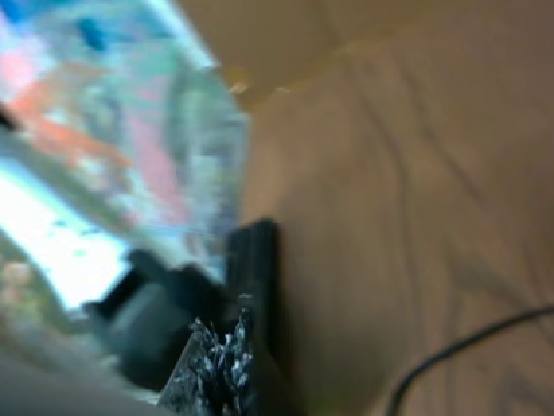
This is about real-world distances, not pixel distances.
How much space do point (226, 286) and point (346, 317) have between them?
0.438ft

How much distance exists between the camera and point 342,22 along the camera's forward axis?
0.73m

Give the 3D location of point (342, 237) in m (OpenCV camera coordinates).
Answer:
(0.065, 0.030, 0.464)

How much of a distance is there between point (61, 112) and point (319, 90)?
52.1cm

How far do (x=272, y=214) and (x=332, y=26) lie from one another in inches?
14.64

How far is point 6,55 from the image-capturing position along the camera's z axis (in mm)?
759

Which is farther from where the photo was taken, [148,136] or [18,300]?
[18,300]

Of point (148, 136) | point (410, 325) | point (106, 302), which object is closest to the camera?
point (106, 302)

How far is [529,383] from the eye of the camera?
293 millimetres

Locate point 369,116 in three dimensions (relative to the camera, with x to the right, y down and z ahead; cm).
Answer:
(11.7, -11.9, 59.1)

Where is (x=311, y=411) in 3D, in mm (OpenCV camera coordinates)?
(26, 159, 349)

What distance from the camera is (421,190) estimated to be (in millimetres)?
453

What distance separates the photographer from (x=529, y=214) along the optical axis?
1.229ft

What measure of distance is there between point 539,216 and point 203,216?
2.460ft

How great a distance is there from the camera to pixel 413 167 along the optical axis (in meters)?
0.48

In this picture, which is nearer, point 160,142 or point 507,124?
point 507,124

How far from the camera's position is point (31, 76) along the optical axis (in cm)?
78.7

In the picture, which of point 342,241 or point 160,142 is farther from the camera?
point 160,142

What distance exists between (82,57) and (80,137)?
18.0 cm

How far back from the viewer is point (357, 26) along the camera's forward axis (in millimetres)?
736

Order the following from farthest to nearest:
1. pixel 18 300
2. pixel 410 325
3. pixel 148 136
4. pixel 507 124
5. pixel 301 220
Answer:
pixel 18 300
pixel 148 136
pixel 301 220
pixel 507 124
pixel 410 325

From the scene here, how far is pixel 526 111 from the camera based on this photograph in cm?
45.3

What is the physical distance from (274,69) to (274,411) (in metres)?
0.78
